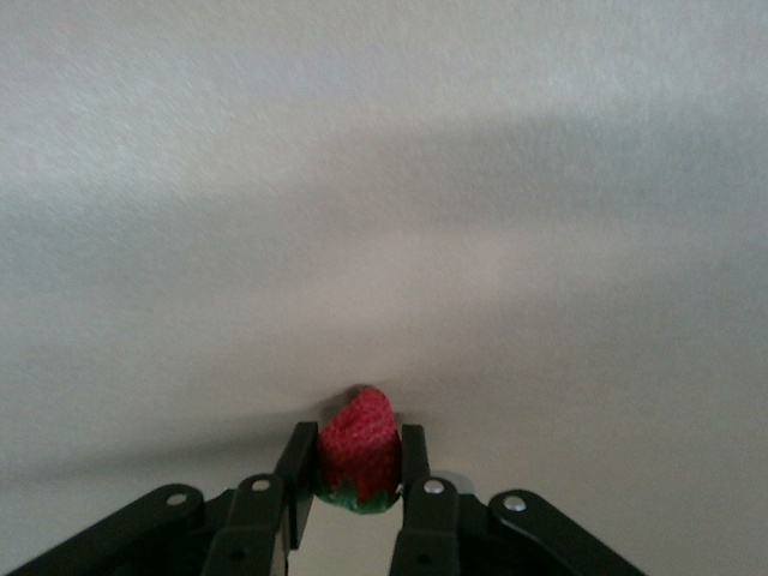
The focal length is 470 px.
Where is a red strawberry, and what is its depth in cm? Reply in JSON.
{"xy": [359, 442], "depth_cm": 14.2}
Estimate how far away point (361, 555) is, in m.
0.180
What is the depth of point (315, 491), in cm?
15.0
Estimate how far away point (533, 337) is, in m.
0.156
